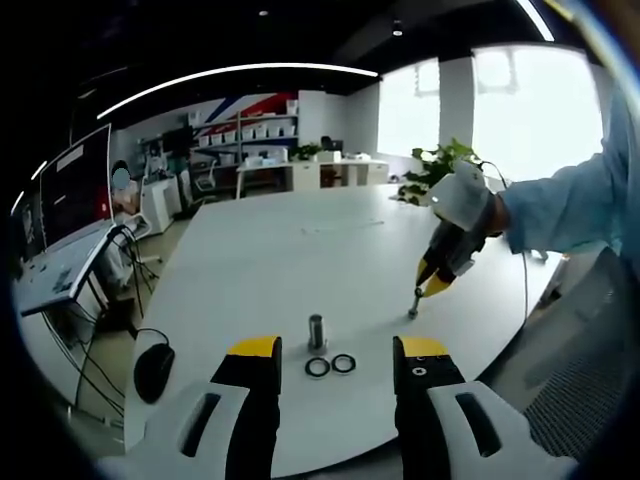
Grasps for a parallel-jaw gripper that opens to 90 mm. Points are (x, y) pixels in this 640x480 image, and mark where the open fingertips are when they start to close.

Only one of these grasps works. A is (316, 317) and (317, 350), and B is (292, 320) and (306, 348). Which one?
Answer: A

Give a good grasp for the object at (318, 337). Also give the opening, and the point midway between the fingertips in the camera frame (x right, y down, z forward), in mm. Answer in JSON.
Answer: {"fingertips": [[306, 319], [329, 347]], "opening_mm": 62, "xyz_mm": [-24, 124, 279]}

